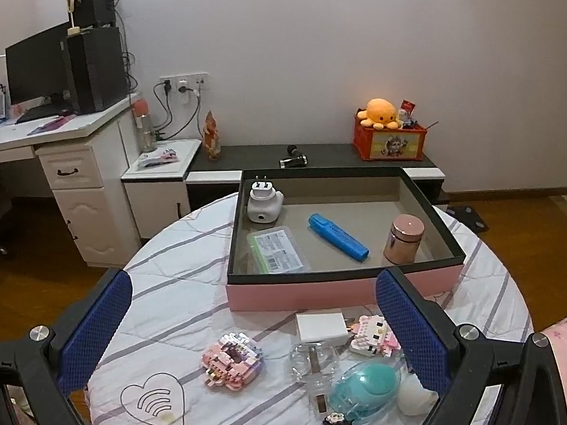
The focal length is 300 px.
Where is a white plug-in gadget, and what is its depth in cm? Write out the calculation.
Location: (264, 203)
Endpoints: (260, 223), (270, 182)
Size in the image = sqrt((270 - 260)^2 + (223 - 182)^2) = 42 px
Physical size ≈ 6.3 cm
Depth = focal length * physical size / size in the image = 300 * 6.3 / 42 = 45.0 cm
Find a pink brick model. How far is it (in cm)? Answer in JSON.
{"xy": [233, 363], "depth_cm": 23.4}
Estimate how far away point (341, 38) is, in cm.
123.6
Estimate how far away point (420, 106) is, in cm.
136.5
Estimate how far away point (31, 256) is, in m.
1.365
